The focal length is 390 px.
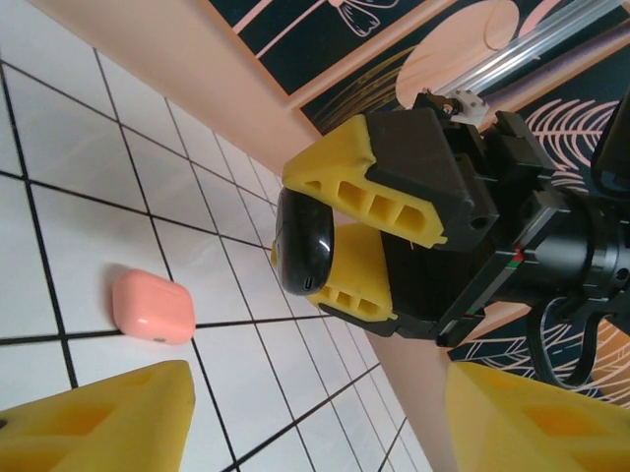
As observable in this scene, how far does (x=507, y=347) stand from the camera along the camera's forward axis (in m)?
0.714

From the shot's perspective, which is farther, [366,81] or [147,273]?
[366,81]

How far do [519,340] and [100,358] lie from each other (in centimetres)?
71.3

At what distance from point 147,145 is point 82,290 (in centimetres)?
19.7

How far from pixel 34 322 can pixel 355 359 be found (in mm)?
482

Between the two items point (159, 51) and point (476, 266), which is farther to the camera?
point (159, 51)

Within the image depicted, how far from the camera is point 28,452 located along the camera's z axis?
56 millimetres

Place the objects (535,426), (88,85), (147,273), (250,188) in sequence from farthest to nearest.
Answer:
(250,188) → (88,85) → (147,273) → (535,426)

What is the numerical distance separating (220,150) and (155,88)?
0.119 m

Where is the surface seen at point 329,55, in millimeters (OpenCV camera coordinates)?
(24, -277, 586)

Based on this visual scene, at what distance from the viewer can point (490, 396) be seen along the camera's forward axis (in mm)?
72

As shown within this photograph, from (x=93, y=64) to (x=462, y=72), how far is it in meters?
0.685

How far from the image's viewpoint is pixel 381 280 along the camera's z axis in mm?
190

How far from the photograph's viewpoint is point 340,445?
1.330 ft

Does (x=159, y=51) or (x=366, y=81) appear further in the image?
(x=366, y=81)

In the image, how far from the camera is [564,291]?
0.557 ft

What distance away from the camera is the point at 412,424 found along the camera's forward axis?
74.2cm

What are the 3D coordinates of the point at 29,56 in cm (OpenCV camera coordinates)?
(-21.3, -13.7, 29.0)

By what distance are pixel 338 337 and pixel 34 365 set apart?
1.449 ft

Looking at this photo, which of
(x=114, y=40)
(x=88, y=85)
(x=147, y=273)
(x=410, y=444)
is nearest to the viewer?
(x=147, y=273)

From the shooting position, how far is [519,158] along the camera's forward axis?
0.145 m

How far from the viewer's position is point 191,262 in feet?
1.121

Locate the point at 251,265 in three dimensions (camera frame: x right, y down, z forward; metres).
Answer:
(-0.070, 0.032, 0.446)
